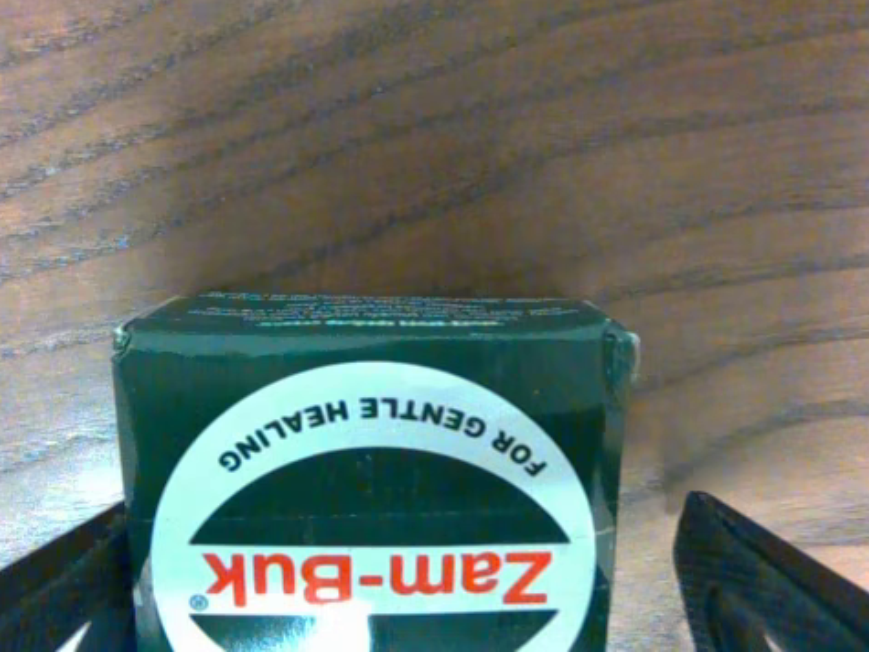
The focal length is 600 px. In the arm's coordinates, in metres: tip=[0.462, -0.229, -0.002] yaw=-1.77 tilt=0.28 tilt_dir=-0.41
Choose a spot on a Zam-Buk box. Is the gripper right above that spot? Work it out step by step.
Zam-Buk box: pixel (374, 396)
Spot straight below the gripper: (423, 538)
Error right in the picture ~ -0.007 m
Error up in the picture ~ 0.030 m
Picture right, in the arm's axes = (cos(yaw), sin(yaw)) = (cos(-1.77), sin(-1.77)) = (-0.198, -0.980)
Picture up, in the arm's axes = (-sin(yaw), cos(yaw)) = (0.980, -0.198)
Move = error right * picture right + error up * picture up = -0.007 * (-0.198, -0.980) + 0.030 * (0.980, -0.198) = (0.031, 0.001) m
Target = tip + move = (0.462, -0.229) + (0.031, 0.001) = (0.493, -0.228) m
Length of the move = sqrt(0.031**2 + 0.001**2) = 0.031 m
Lined up (within 0.02 m)? 0.031 >= 0.02, so no
